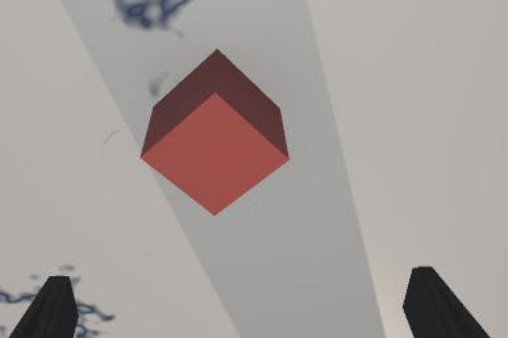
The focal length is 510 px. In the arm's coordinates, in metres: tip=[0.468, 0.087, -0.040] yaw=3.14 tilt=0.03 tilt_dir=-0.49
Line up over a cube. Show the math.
Cube: at (215, 134)
Where the gripper would land: (238, 166)
Error right in the picture ≈ -0.007 m
Error up in the picture ≈ 0.012 m
Picture right, in the arm's axes = (cos(yaw), sin(yaw)) = (cos(3.14), sin(3.14)) = (-1.000, 0.002)
Picture up, in the arm's axes = (-sin(yaw), cos(yaw)) = (-0.002, -1.000)
Move = error right * picture right + error up * picture up = -0.007 * (-1.000, 0.002) + 0.012 * (-0.002, -1.000) = (0.007, -0.012) m
Goal = tip + move = (0.468, 0.087) + (0.007, -0.012) = (0.475, 0.075) m
Length of the move = sqrt(0.007^2 + (-0.012)^2) = 0.014 m
Lined up to begin with (within 0.02 m)? 0.014 < 0.02, so yes
